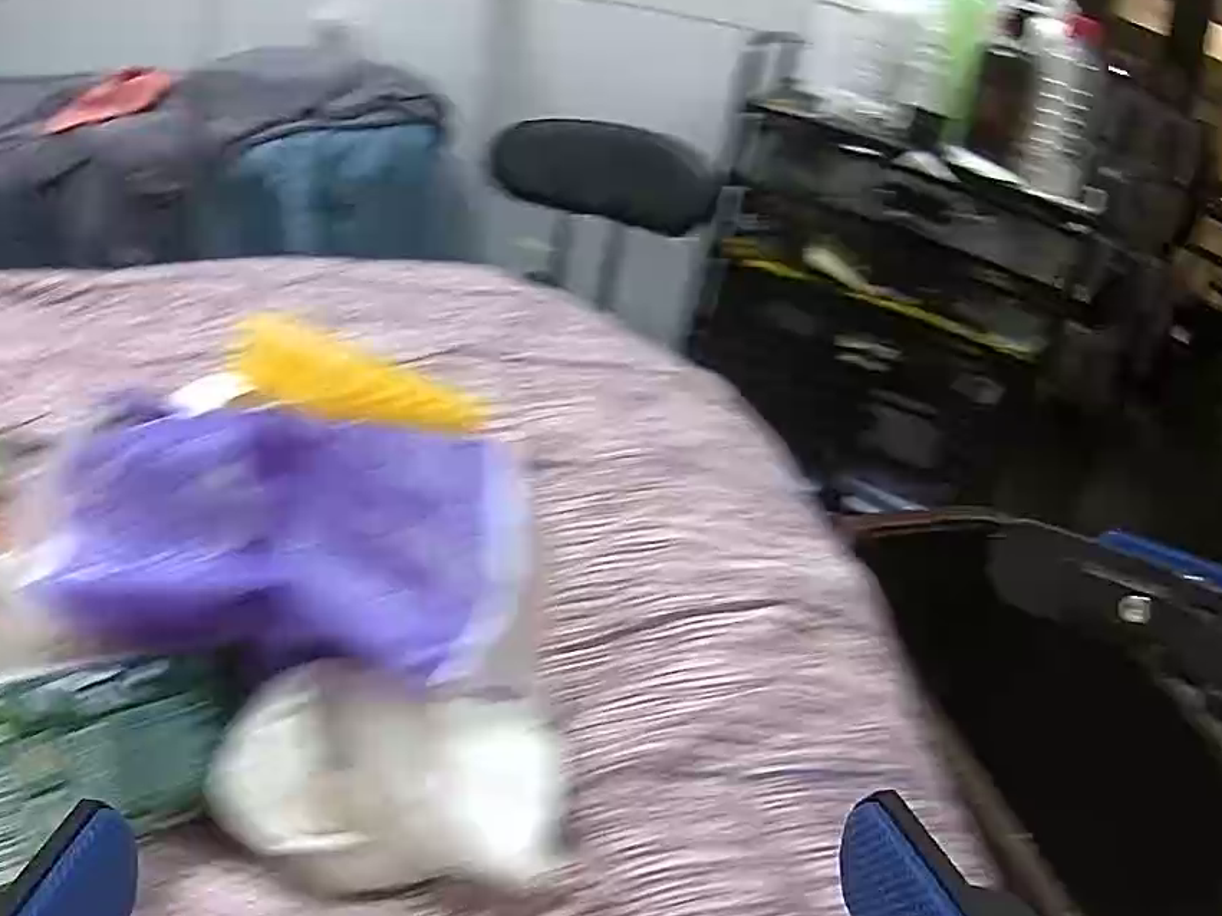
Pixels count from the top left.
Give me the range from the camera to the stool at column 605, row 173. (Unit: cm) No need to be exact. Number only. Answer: 104
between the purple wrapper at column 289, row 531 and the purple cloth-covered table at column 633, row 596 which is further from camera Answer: purple cloth-covered table
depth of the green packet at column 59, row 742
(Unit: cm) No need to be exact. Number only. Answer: 18
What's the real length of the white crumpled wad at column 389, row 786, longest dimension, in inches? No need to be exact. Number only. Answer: 4
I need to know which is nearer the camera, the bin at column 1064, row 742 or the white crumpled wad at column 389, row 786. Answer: white crumpled wad
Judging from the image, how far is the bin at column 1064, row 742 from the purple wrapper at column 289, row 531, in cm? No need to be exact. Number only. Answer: 49
